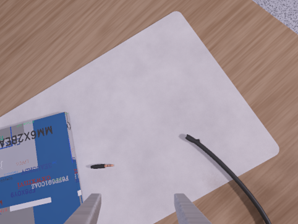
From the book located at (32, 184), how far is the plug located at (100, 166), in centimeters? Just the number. 11.3
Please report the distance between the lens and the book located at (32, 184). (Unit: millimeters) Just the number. 320
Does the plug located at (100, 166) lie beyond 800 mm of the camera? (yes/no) no
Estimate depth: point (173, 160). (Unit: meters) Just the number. 0.317
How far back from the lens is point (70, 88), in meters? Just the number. 0.355
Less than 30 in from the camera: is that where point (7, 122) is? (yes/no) yes
